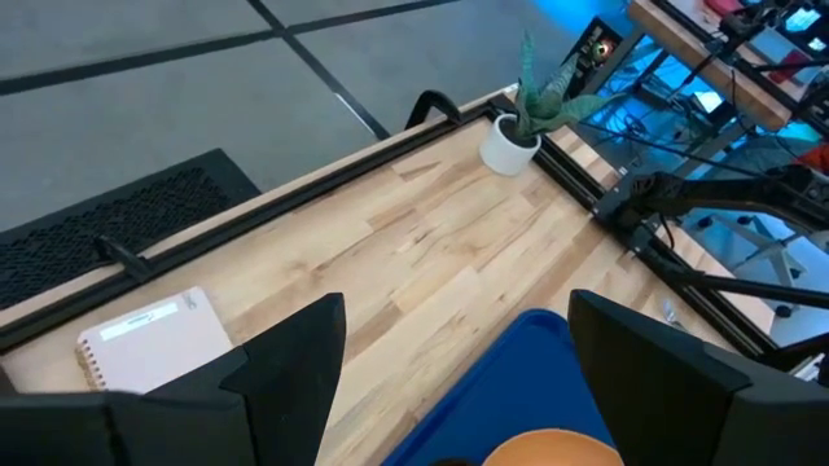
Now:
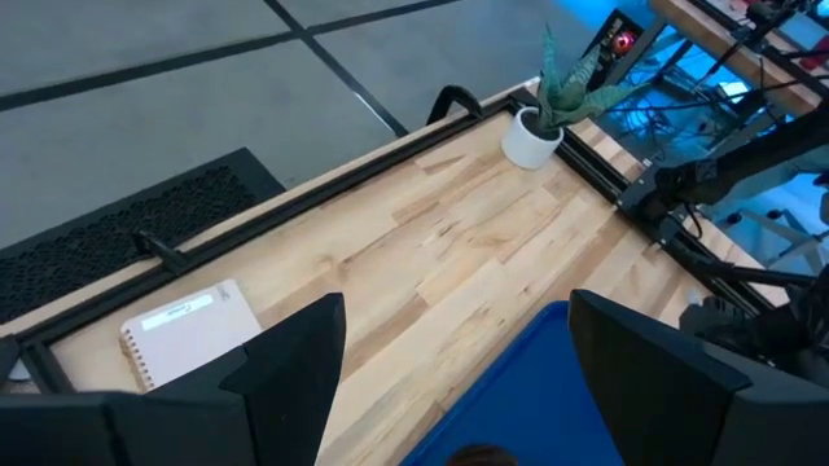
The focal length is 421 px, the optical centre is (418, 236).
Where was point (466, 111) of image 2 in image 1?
[445, 117]
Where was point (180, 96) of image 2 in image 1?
[155, 93]
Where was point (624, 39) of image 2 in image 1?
[604, 47]
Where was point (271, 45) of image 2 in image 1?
[250, 44]
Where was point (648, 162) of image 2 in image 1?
[624, 170]
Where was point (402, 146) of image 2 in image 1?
[378, 151]
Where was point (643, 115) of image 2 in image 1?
[621, 123]
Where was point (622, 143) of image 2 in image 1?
[599, 150]
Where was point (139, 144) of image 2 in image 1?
[110, 141]
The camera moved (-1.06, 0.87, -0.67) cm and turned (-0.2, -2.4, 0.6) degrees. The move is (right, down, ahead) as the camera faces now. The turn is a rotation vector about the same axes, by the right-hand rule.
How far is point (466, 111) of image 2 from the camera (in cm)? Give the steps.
Same point in image 1: (445, 117)
Lens distortion: small
Corrected for the turn = (445, 117) rotated by (0.2, 2.4, -0.6) degrees = (462, 115)
Parallax in x = 462 - 466 = -4 px, too small to triangulate
Estimated depth ≈ 84.6 cm
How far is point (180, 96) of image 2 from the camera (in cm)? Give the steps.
Same point in image 1: (155, 93)
Lens distortion: small
Corrected for the turn = (155, 93) rotated by (0.2, 2.4, -0.6) degrees = (177, 98)
Parallax in x = 177 - 180 = -3 px, too small to triangulate
Estimated depth ≈ 179.4 cm
